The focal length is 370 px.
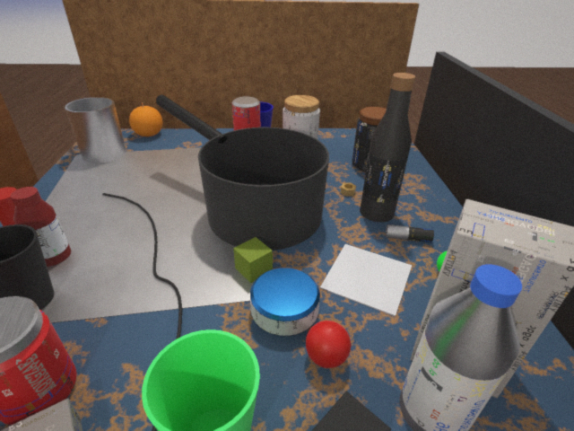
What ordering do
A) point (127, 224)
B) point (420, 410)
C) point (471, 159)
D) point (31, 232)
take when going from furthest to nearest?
point (471, 159), point (127, 224), point (31, 232), point (420, 410)

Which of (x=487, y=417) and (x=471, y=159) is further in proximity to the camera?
(x=471, y=159)

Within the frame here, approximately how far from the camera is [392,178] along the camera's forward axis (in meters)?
0.569

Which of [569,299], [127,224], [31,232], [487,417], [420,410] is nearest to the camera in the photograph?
[420,410]

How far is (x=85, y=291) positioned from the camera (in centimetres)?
48.2

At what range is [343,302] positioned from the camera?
0.476m

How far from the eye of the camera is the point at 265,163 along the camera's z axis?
2.238 ft

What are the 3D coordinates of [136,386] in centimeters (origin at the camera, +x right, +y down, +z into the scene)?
(-15.5, 17.7, 38.0)

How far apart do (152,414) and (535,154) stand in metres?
0.593

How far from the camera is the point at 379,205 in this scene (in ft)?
1.967

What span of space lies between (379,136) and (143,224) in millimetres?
399

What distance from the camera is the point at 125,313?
1.488 feet

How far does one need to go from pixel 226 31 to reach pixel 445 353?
0.845 meters

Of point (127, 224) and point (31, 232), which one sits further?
point (127, 224)

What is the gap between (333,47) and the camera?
2.971ft

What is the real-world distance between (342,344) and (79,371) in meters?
0.281

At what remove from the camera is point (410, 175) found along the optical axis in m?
0.751

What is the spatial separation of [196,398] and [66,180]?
556 millimetres

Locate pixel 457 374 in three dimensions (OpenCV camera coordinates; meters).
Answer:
(0.131, 0.122, 0.281)

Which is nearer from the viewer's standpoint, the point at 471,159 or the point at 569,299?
the point at 569,299

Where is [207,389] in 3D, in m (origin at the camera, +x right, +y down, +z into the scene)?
(-0.074, 0.162, 0.342)

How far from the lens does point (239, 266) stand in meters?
0.509

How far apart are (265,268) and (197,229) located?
0.499 feet
